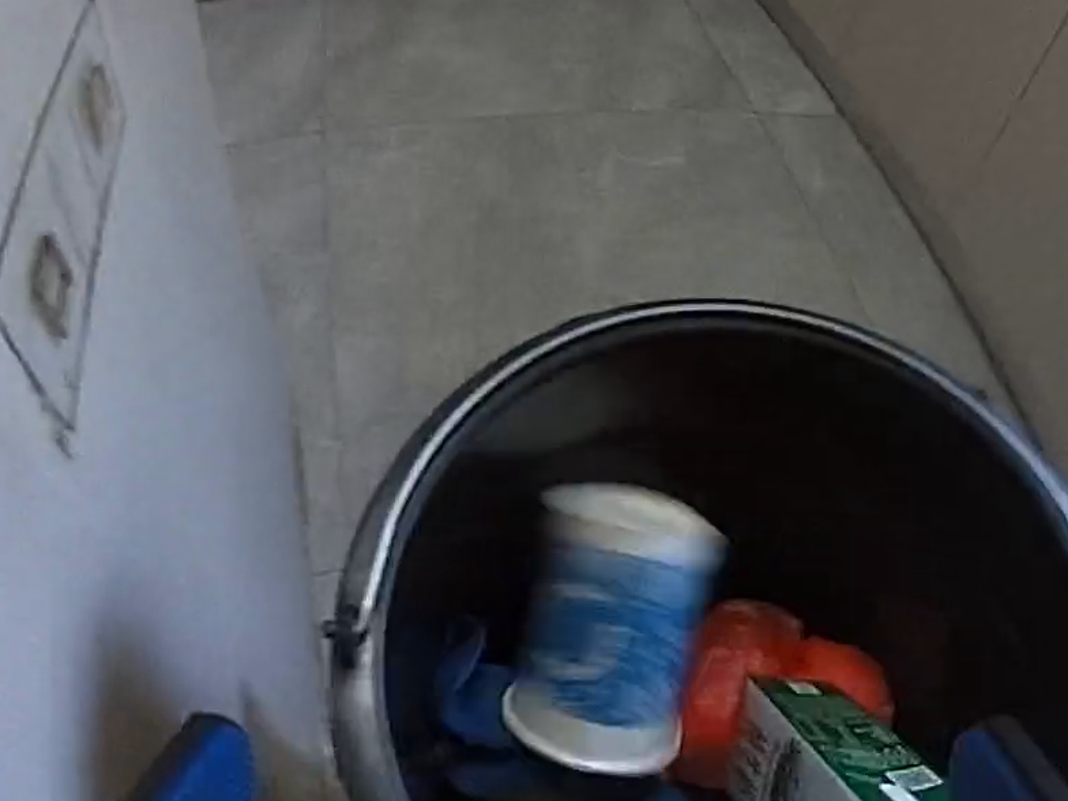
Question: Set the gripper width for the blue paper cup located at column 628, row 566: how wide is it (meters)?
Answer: Something like 0.058 meters.

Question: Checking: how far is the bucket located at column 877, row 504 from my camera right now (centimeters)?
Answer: Close to 30.4 centimeters.

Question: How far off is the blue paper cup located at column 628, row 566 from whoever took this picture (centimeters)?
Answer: Maybe 29.4 centimeters.

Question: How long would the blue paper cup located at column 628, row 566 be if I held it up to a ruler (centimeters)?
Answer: About 10.2 centimeters, I think.

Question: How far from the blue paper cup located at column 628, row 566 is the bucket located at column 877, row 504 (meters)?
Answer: My estimate is 0.098 meters.

